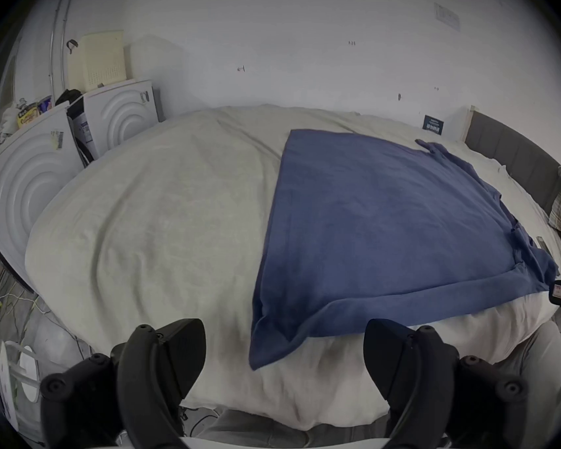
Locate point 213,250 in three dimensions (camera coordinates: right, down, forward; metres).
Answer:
(-0.067, 0.026, 0.178)

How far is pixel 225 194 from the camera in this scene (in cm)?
24.5

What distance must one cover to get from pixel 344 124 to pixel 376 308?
2.084 feet

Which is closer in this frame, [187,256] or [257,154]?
[187,256]

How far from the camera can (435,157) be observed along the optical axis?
1.366 ft

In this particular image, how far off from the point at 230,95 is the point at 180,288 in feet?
4.070

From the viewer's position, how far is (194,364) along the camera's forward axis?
7.1 centimetres

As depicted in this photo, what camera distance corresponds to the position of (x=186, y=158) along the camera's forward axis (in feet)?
1.148

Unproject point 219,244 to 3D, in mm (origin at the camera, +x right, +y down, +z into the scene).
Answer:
(-62, 20, 184)

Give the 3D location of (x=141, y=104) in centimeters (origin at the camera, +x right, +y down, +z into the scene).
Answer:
(-84.5, -74.6, 78.9)

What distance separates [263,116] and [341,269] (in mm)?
677

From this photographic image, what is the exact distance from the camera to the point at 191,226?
201 millimetres

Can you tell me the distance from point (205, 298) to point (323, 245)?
0.400 feet

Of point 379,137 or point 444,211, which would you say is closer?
point 444,211

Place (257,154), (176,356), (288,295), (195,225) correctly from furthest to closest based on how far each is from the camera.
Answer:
(257,154) → (195,225) → (288,295) → (176,356)

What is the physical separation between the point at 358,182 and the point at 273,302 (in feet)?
0.732

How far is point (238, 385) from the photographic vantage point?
10.1 centimetres

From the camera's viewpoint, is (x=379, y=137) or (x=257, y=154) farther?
(x=379, y=137)

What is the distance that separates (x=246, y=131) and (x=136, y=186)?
31.6cm

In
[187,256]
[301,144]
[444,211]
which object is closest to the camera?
[187,256]

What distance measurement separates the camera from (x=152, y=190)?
263mm

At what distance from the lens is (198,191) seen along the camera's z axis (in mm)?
254

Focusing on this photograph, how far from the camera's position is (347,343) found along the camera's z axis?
11.9cm
